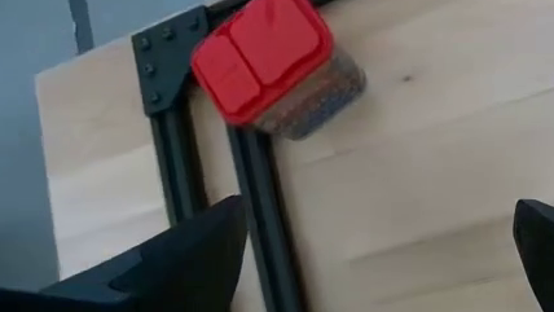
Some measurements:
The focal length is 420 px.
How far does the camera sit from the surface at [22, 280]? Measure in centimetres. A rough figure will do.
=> Close to 148 centimetres.
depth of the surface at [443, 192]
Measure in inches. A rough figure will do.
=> It's about 9 inches away.
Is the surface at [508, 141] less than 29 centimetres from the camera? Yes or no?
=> yes
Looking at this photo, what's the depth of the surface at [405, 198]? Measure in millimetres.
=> Approximately 242 millimetres.
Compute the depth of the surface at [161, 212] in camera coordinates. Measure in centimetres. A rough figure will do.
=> It's about 31 centimetres away.
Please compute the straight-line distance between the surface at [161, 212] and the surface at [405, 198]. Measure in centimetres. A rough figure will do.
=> Straight line: 17 centimetres.
